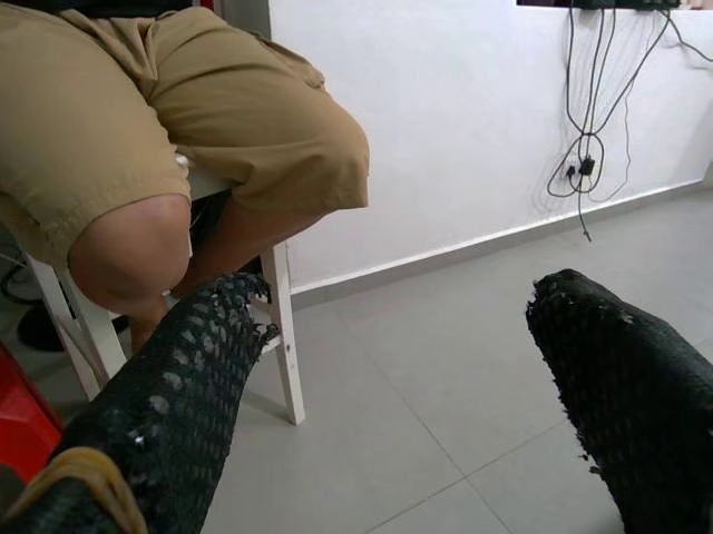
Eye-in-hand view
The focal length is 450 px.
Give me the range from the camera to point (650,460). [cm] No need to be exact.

6 cm

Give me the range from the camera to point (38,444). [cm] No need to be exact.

63 cm

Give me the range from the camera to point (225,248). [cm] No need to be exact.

76 cm

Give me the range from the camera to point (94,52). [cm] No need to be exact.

55 cm

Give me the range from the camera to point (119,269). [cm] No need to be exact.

42 cm

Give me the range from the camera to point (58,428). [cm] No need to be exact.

70 cm

